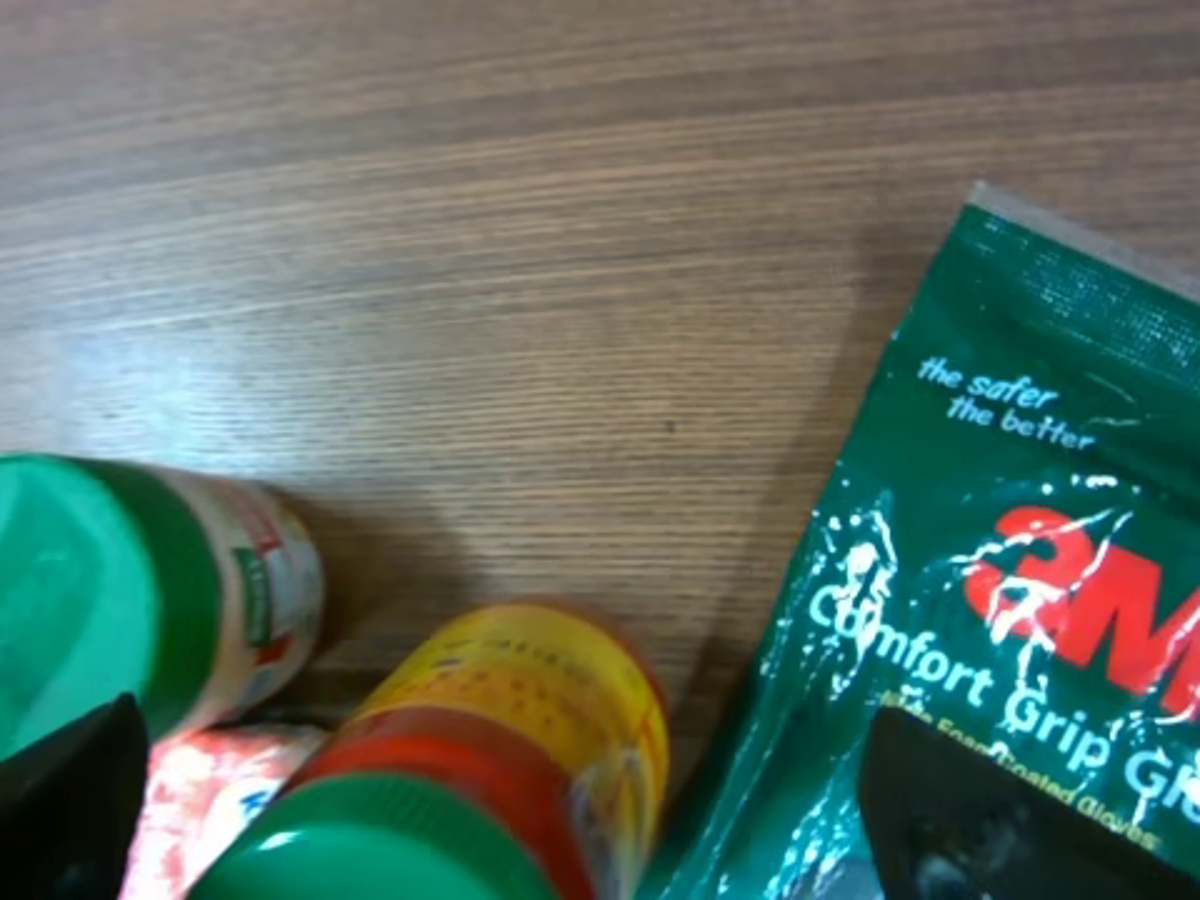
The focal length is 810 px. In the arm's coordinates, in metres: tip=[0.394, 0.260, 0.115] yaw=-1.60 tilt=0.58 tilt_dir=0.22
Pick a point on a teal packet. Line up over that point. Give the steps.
Teal packet: pixel (1046, 588)
Going straight down, the gripper lands at: (505, 738)
Error right in the image ≈ 0.111 m
Error up in the image ≈ 0.015 m
Image right, in the arm's axes = (cos(yaw), sin(yaw)) = (cos(-1.60), sin(-1.60)) = (-0.029, -1.000)
Image up, in the arm's axes = (-sin(yaw), cos(yaw)) = (1.000, -0.029)
Move = error right × image right + error up × image up = 0.111 × (-0.029, -1.000) + 0.015 × (1.000, -0.029) = (0.012, -0.111) m
Target = tip + move = (0.394, 0.260) + (0.012, -0.111) = (0.406, 0.149) m
Distance to move = √(0.012² + (-0.111)²) = 0.112 m
Already lined up (within 0.02 m)? 0.112 ≥ 0.02, so no
